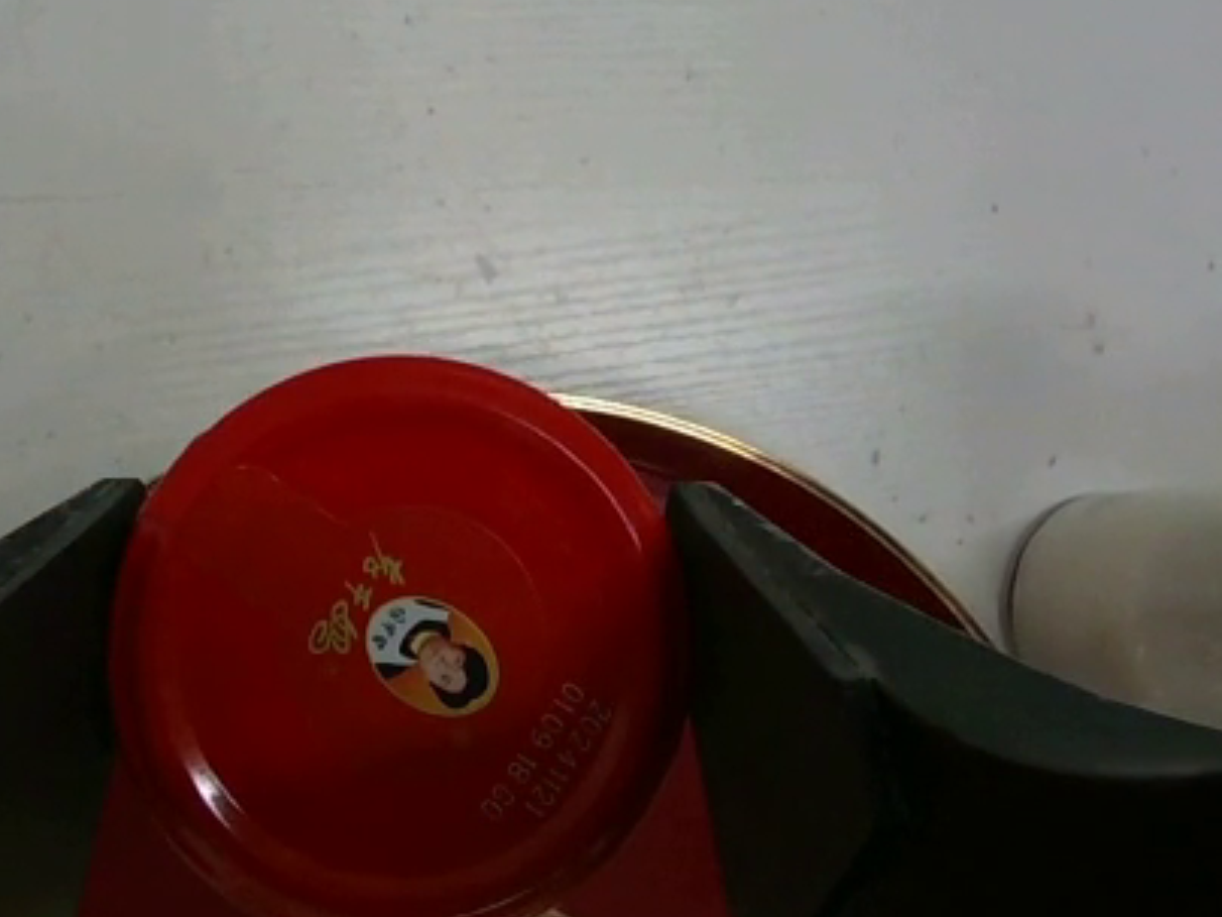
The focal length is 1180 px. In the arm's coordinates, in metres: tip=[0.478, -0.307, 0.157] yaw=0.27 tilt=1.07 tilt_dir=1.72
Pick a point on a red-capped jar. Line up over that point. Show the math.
Red-capped jar: pixel (394, 652)
Where the gripper would land: (405, 511)
Error right in the image ≈ -0.005 m
Error up in the image ≈ -0.016 m
Image right, in the arm's axes = (cos(yaw), sin(yaw)) = (cos(0.27), sin(0.27)) = (0.964, 0.267)
Image up, in the arm's axes = (-sin(yaw), cos(yaw)) = (-0.267, 0.964)
Move = error right × image right + error up × image up = -0.005 × (0.964, 0.267) + (-0.016) × (-0.267, 0.964) = (-0.001, -0.017) m
Target = tip + move = (0.478, -0.307) + (-0.001, -0.017) = (0.477, -0.324) m
Distance to move = √((-0.001)² + (-0.017)²) = 0.017 m
Lined up already (within 0.02 m)? 0.017 < 0.02, so yes
